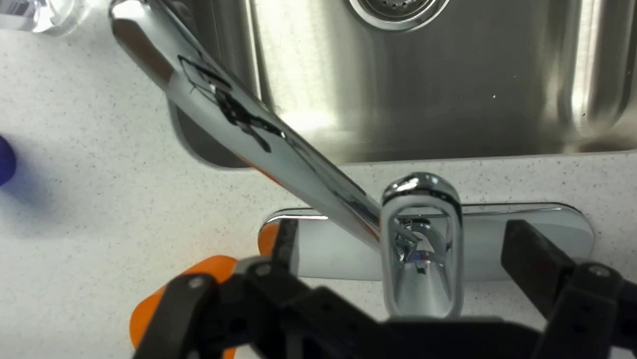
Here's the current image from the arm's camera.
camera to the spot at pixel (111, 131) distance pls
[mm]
321 mm or so.

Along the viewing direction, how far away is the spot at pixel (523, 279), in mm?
I'd estimate 140 mm.

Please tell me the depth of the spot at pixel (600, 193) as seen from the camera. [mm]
About 270 mm from the camera.

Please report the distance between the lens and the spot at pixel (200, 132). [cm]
It's 34 cm away.

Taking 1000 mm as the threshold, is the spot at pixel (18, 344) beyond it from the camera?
No

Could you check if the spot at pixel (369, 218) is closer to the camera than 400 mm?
Yes

